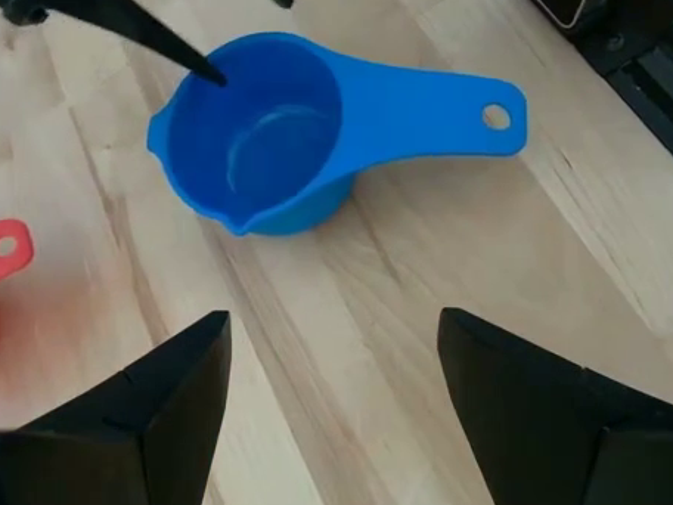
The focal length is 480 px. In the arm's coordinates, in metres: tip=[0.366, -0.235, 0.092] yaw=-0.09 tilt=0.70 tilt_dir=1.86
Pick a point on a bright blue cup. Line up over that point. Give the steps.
Bright blue cup: pixel (266, 143)
Going straight down, the gripper lands at: (389, 363)
Error right in the picture ≈ -0.052 m
Error up in the picture ≈ 0.106 m
Picture right, in the arm's axes = (cos(yaw), sin(yaw)) = (cos(-0.09), sin(-0.09)) = (0.996, -0.090)
Picture up, in the arm's axes = (-sin(yaw), cos(yaw)) = (0.090, 0.996)
Move = error right × picture right + error up × picture up = -0.052 × (0.996, -0.090) + 0.106 × (0.090, 0.996) = (-0.042, 0.110) m
New position = tip + move = (0.366, -0.235) + (-0.042, 0.110) = (0.324, -0.125) m
Distance to move = √((-0.042)² + 0.110²) = 0.118 m
Lined up before moving (within 0.02 m)? 0.118 ≥ 0.02, so no
